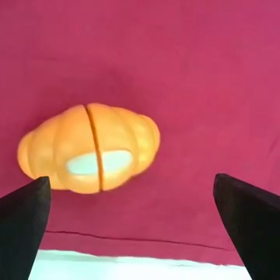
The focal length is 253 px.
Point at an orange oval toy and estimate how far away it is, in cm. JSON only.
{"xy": [89, 148], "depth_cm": 11.2}
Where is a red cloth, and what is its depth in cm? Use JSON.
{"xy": [230, 70], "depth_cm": 15.4}
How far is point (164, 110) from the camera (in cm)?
15.1
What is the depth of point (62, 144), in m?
0.114
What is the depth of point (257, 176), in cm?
18.0
